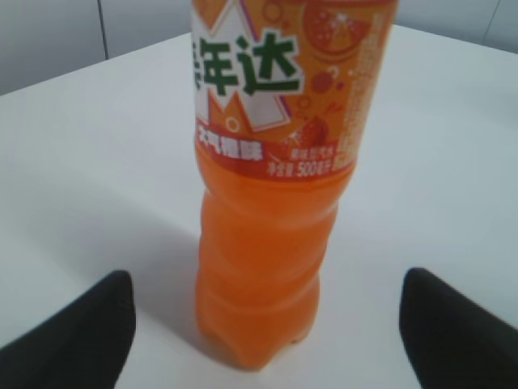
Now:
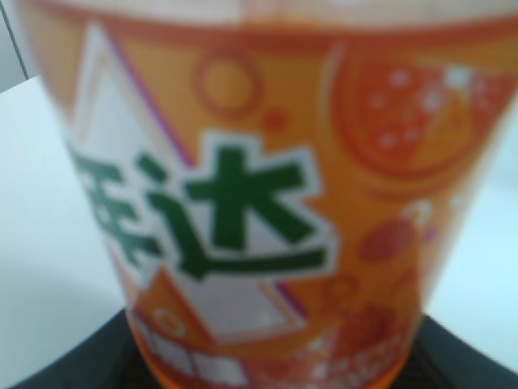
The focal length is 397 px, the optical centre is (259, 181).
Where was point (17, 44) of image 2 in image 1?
[105, 29]
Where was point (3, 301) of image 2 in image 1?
[98, 199]
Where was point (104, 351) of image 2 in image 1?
on the gripper
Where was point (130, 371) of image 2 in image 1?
on the gripper
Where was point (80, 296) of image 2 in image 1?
[152, 204]
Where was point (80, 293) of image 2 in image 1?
[152, 202]
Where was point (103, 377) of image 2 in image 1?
on the gripper
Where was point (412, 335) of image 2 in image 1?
on the gripper
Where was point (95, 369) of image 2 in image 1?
on the gripper
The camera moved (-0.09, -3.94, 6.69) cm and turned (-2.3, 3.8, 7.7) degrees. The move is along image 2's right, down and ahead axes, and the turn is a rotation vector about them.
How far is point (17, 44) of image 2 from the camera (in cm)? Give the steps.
Same point in image 1: (105, 29)
Lens distortion: small
With the camera's turn undone = (105, 29) rotated by (2.3, -3.8, -7.7) degrees = (50, 30)
Shift in x = 50 - 17 = 33 px
Pixels from centre = 50 - 259 = -209 px
Depth = (focal length × move right - pixels from centre × move ahead) / shift = (397 × (-0.09) - (-209) × 6.69) / 33 = (-35.73 - (-1398.21)) / 33 = 1362.48 / 33 = 41.3 cm
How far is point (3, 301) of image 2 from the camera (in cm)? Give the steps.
Same point in image 1: (98, 199)
Lens distortion: small
With the camera's turn undone = (98, 199) rotated by (2.3, -3.8, -7.7) degrees = (70, 207)
Shift in y = 207 - 301 = -94 px
Pixels from centre = 207 - 181 = 26 px
Depth = (focal length × move down - pixels from centre × move ahead) / shift = (397 × (-3.94) - 26 × 6.69) / (-94) = (-1564.18 - 173.94) / (-94) = -1738.12 / (-94) = 18.5 cm
